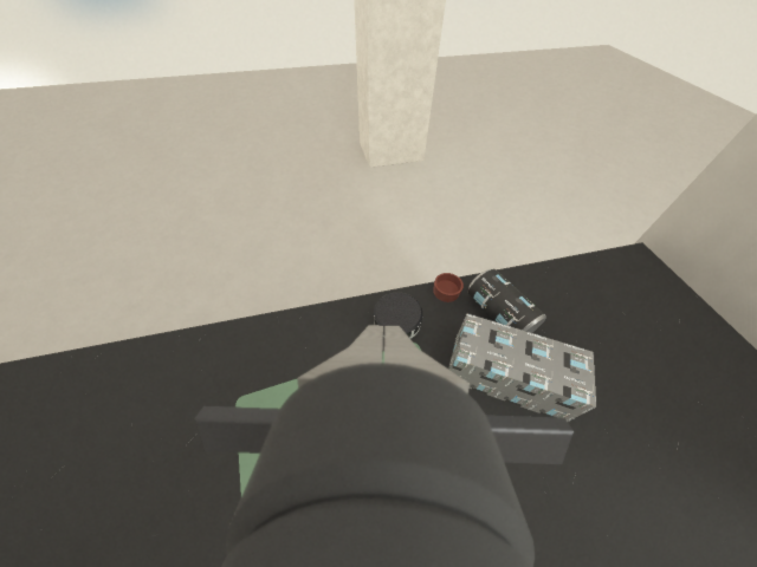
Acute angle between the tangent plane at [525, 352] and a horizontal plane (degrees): 0
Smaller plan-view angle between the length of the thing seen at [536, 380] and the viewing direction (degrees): 70
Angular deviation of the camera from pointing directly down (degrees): 37
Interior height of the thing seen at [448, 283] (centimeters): 1.9
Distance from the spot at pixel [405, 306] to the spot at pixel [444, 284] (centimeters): 11.3
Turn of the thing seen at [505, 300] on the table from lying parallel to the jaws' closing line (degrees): 57
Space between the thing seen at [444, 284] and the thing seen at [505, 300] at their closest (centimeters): 1.0
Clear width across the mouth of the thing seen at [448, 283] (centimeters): 4.7
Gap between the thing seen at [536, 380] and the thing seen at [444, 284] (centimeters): 7.3
